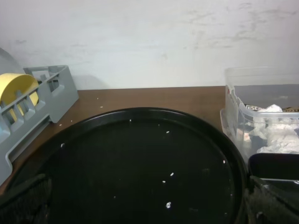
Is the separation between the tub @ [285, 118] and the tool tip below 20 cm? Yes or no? No
